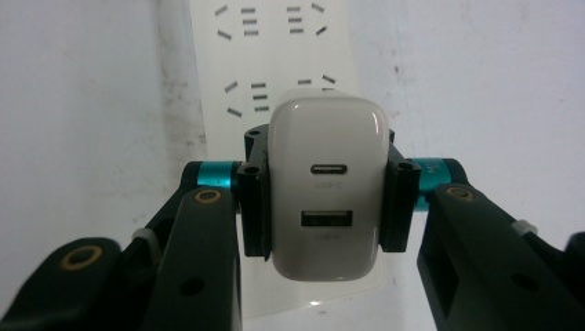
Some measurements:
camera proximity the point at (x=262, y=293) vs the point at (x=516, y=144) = point at (x=262, y=293)
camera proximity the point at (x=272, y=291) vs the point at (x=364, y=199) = point at (x=364, y=199)
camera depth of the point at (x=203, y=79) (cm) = 15.5
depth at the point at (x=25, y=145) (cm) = 16.3
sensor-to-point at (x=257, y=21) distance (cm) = 16.3
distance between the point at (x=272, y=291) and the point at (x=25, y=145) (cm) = 15.6
